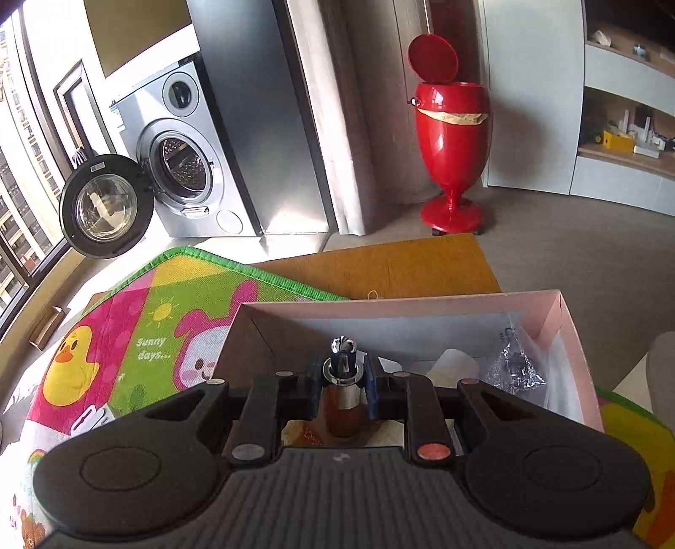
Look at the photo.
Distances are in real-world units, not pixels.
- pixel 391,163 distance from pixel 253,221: 62.2cm
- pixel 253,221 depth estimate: 128.5cm
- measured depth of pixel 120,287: 34.3cm
